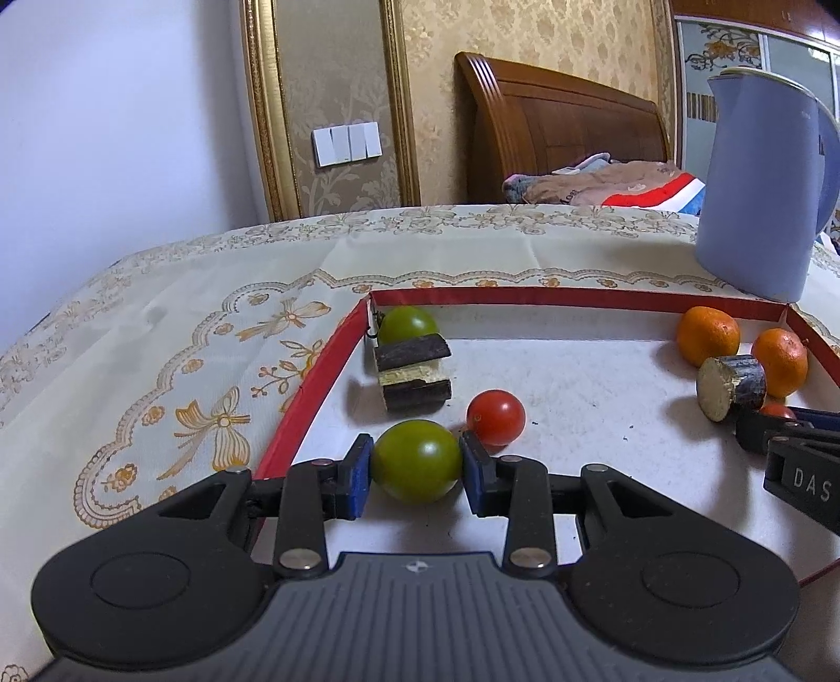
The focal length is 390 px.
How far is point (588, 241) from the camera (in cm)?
40.1
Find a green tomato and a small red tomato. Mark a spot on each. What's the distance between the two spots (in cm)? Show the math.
Green tomato: at (415, 460), depth ≈ 12.9 cm
Small red tomato: at (494, 413), depth ≈ 16.5 cm
Difference across the image ≈ 3.5 cm
Depth difference = 16.5 - 12.9 = 3.6 cm
Distance = sqrt(difference across the image^2 + depth difference^2) = sqrt(3.5^2 + 3.6^2) = 5.0 cm
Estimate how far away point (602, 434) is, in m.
0.174
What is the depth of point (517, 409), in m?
0.168
